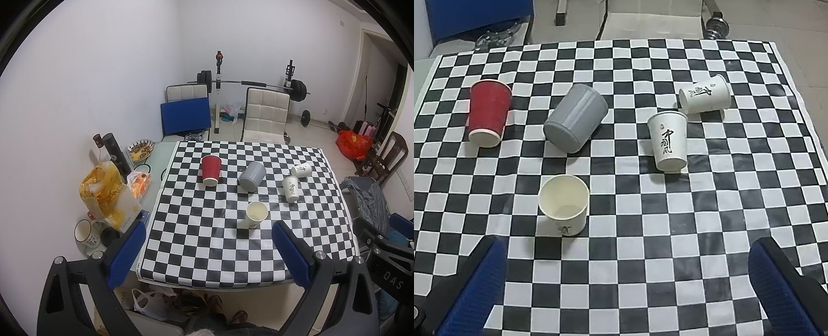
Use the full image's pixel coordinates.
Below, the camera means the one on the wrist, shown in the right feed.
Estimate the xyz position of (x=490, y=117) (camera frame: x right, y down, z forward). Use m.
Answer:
(-0.243, -0.093, 0.626)

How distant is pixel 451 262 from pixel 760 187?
56.2 cm

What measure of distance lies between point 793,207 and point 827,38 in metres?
2.15

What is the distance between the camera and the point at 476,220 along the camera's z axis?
578mm

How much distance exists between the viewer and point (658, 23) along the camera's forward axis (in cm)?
138.3

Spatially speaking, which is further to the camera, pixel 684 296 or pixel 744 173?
pixel 744 173

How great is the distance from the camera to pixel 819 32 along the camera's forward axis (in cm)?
214.4

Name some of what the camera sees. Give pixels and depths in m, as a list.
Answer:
- white printed cup [668,140]: 0.601 m
- red cup [486,114]: 0.624 m
- checkered table [687,273]: 0.536 m
- grey cup [576,118]: 0.608 m
- cream cup [562,206]: 0.511 m

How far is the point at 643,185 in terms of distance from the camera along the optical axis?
621 mm

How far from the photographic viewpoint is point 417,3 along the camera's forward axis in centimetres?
113.4

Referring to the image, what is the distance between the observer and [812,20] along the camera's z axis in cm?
222.5

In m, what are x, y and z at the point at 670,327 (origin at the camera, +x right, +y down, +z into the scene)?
(0.072, 0.239, 0.489)

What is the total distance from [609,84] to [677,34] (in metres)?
0.74

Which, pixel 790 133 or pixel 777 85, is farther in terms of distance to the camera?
pixel 777 85

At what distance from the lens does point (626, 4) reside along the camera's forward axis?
4.533 feet

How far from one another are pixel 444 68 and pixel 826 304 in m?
0.91

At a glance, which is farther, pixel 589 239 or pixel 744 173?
pixel 744 173

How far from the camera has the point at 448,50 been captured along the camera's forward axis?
1294 mm
